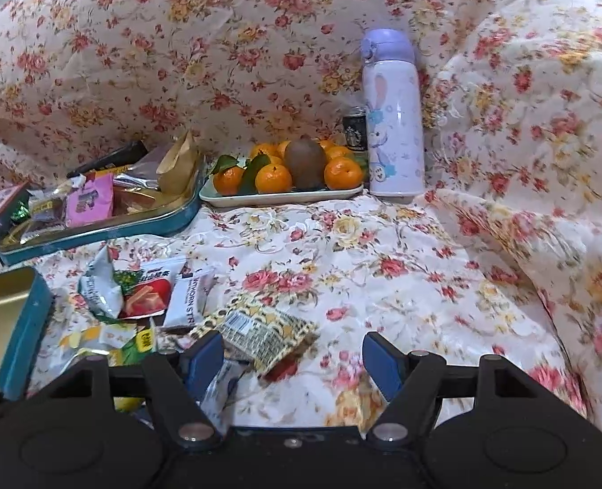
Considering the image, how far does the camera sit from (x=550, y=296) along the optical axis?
17.3 cm

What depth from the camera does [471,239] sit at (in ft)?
0.91

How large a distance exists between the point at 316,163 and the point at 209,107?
180mm

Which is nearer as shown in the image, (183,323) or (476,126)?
(183,323)

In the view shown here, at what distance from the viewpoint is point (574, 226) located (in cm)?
14.4

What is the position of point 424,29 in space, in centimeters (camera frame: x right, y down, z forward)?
(14.7, -25.6, 31.3)

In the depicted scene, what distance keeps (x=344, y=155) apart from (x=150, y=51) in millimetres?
289

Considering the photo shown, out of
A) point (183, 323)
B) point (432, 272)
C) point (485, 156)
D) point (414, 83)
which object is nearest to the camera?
point (183, 323)

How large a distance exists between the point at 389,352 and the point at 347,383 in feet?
0.26

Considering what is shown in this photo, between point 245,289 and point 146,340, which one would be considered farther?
point 245,289

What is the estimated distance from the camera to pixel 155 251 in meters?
0.30

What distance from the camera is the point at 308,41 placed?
351 mm

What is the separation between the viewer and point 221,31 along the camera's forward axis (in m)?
0.34

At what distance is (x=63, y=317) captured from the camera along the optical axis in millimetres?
236

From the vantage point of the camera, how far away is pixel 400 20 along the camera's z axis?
0.32 m

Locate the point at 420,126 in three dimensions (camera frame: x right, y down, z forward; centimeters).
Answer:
(12.9, -12.8, 32.8)

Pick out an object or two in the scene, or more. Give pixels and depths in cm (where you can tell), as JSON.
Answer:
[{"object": "leopard-print packet", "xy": [263, 331]}, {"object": "kiwi", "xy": [305, 164], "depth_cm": 36.6}, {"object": "lilac bottle", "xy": [394, 116], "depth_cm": 32.0}, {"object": "small dark can", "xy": [354, 133], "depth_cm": 39.2}]

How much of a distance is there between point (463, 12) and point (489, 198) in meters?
0.26
